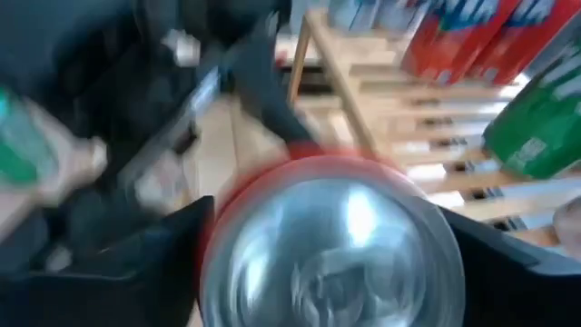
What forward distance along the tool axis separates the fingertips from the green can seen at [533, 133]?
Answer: 4.5 inches
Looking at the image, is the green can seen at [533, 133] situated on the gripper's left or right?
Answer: right
